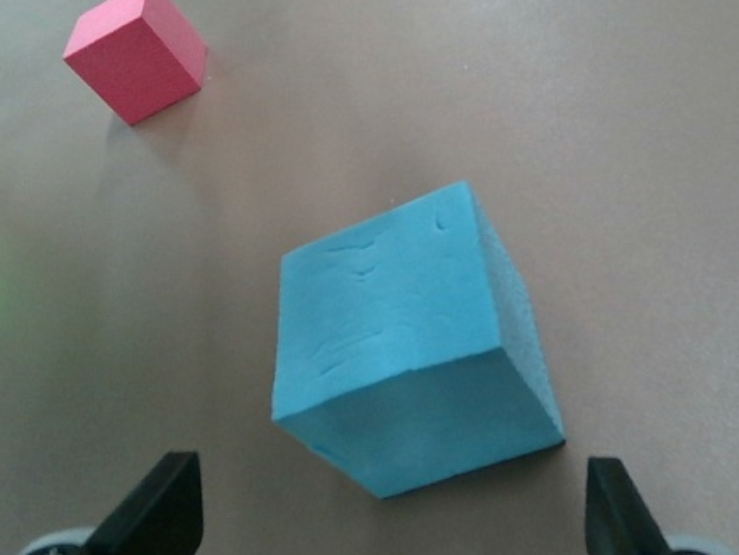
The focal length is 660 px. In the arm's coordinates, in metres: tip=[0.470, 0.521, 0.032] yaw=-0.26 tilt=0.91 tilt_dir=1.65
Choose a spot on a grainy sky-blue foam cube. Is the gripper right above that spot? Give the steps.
Grainy sky-blue foam cube: pixel (411, 381)
Going straight down, the gripper lands at: (462, 521)
Gap right in the image ≈ 0.009 m (measured parallel to the ground, though from here the point appears left of the landing spot)
Gap up in the image ≈ 0.017 m
Image right, in the arm's axes = (cos(yaw), sin(yaw)) = (cos(-0.26), sin(-0.26)) = (0.966, -0.257)
Image up, in the arm's axes = (-sin(yaw), cos(yaw)) = (0.257, 0.966)
Move = gap right × image right + gap up × image up = 0.009 × (0.966, -0.257) + 0.017 × (0.257, 0.966) = (0.013, 0.014) m
Goal = tip + move = (0.470, 0.521) + (0.013, 0.014) = (0.483, 0.535) m
Distance to move = √(0.013² + 0.014²) = 0.019 m
Lined up (within 0.02 m)? 0.019 < 0.02, so yes
